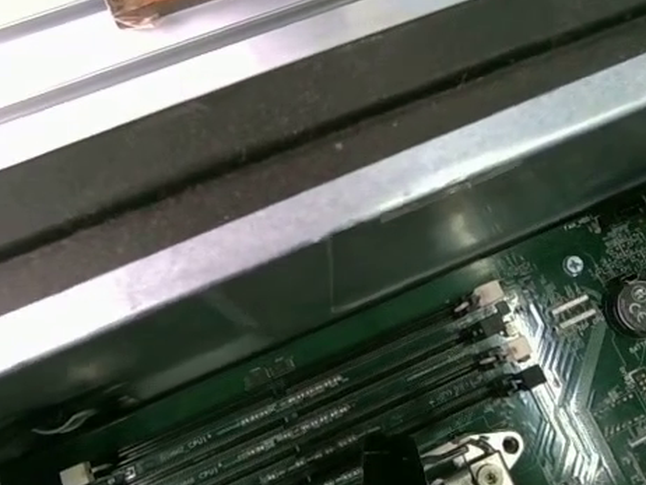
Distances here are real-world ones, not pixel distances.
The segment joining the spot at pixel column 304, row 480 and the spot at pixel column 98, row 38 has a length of 20.9 cm.
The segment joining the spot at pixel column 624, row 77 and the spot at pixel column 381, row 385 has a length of 15.1 cm.
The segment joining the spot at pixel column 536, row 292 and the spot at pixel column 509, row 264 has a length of 1.4 cm.
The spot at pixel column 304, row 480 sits 18.5 cm from the camera.
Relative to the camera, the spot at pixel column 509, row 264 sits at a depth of 20.4 cm.
